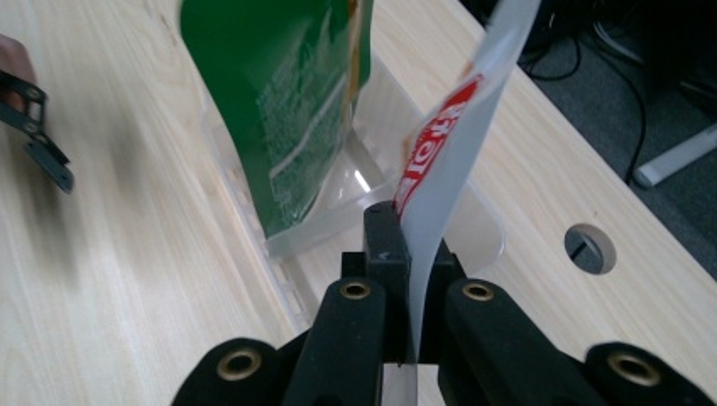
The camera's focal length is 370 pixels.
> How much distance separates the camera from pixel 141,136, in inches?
Maybe 13.6 in.
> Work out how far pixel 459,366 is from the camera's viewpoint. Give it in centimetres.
About 6.7 cm from the camera.
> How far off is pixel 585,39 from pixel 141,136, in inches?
67.1 in
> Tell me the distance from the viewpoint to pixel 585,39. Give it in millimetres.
Maybe 1476 mm.
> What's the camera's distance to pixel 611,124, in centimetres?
Looks like 130.1 cm.
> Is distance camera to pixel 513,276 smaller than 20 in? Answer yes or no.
yes
